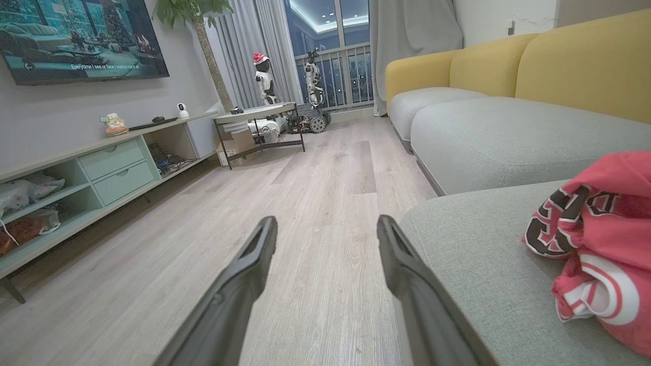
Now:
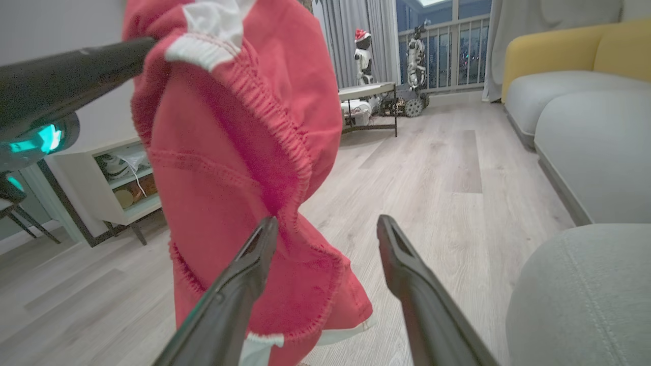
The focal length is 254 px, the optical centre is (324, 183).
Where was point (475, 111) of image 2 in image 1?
[369, 124]
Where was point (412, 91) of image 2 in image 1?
[314, 110]
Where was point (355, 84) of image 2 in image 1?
[260, 104]
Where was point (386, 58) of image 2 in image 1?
[287, 80]
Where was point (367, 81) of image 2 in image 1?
[271, 101]
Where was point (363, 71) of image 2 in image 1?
[266, 92]
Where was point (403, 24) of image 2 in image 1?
[299, 49]
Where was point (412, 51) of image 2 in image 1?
[308, 73]
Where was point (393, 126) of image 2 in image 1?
[300, 142]
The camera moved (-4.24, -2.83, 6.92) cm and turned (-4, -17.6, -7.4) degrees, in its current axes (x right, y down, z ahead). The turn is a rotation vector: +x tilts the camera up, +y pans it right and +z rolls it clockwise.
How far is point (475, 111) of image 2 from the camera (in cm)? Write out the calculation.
Match in image 1: (369, 124)
Lens distortion: small
With the camera's turn undone = (369, 124) rotated by (4, 17.6, 7.4) degrees = (469, 109)
Shift in x = 469 - 475 = -6 px, too small to triangulate
Estimated depth ≈ 269.8 cm
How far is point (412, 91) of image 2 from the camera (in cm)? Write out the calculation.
Match in image 1: (314, 110)
Lens distortion: small
With the camera's turn undone = (314, 110) rotated by (4, 17.6, 7.4) degrees = (406, 91)
Shift in x = 406 - 412 = -6 px, too small to triangulate
Estimated depth ≈ 297.6 cm
